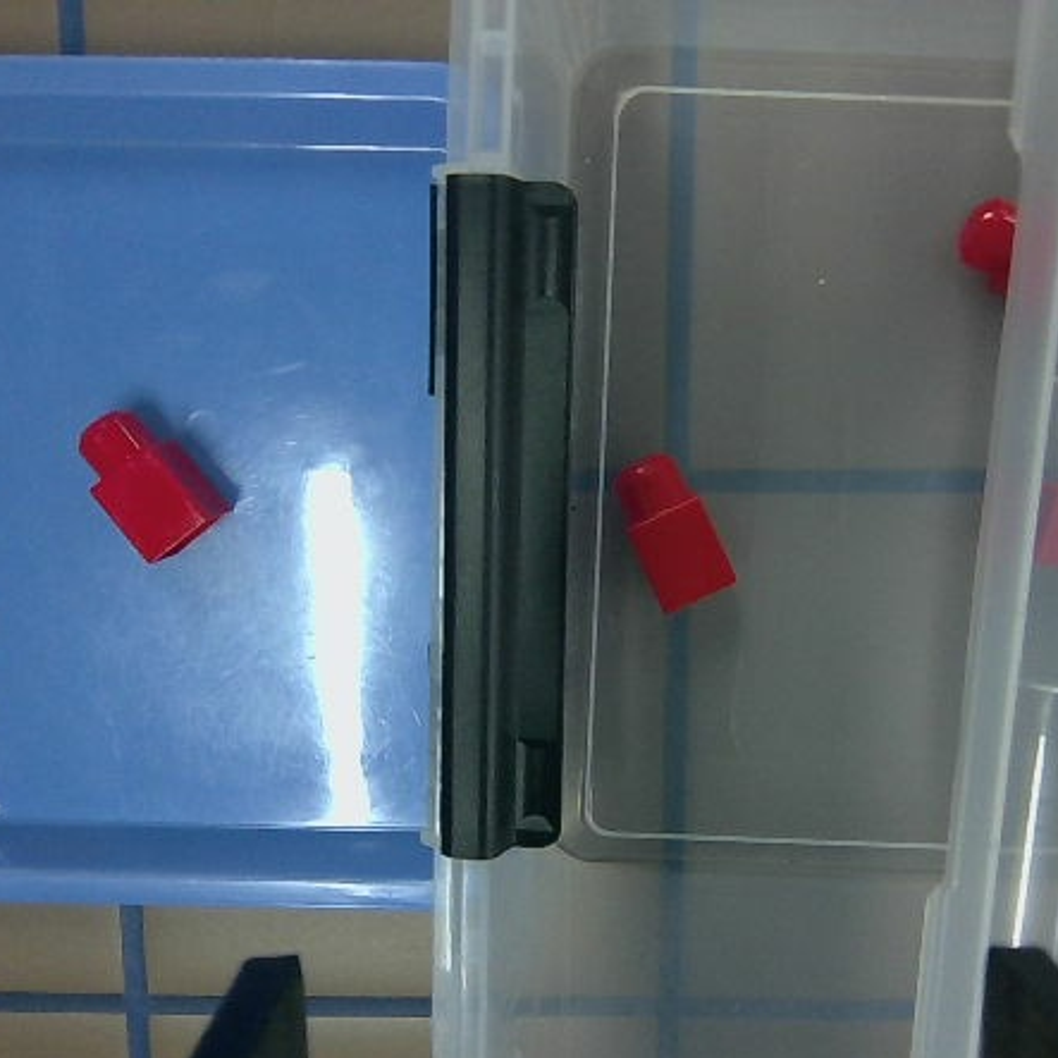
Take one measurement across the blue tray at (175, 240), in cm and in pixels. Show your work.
Physical span ≈ 33.1 cm
Opposite edges: (124, 901), (137, 61)
Apparent span = sqrt((137 - 124)^2 + (901 - 61)^2) = 840 px
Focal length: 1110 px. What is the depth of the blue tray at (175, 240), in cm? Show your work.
Depth = focal length * physical span / apparent span = 1110 * 33.1 / 840 = 43.7 cm
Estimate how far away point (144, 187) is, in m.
0.437
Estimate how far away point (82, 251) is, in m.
0.442
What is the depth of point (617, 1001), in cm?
49.1
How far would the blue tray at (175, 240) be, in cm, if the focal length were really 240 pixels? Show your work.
Depth = focal length * physical span / apparent span = 240 * 33.1 / 840 = 9.5 cm
